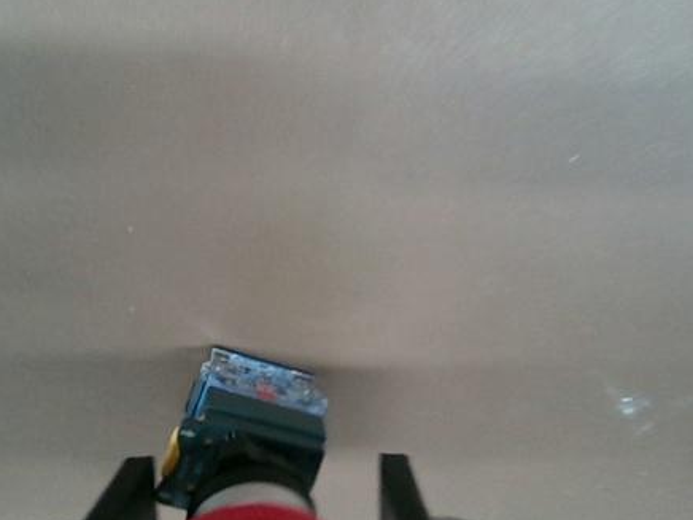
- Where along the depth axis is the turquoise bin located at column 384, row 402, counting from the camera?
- I'd need a view that shows the turquoise bin, and this one doesn't.
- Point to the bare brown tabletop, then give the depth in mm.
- column 302, row 104, 162 millimetres
